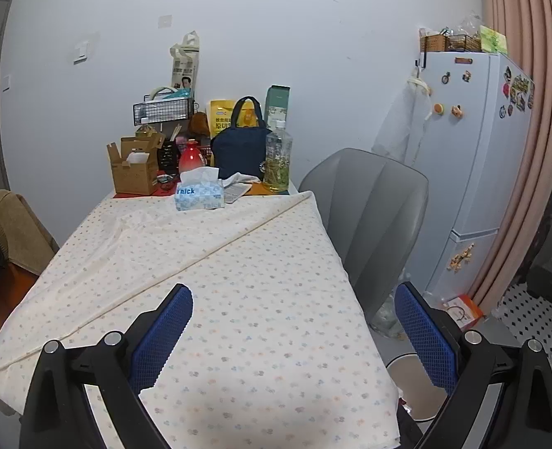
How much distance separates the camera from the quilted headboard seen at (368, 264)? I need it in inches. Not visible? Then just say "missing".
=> missing
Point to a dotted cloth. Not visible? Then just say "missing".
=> (230, 280)
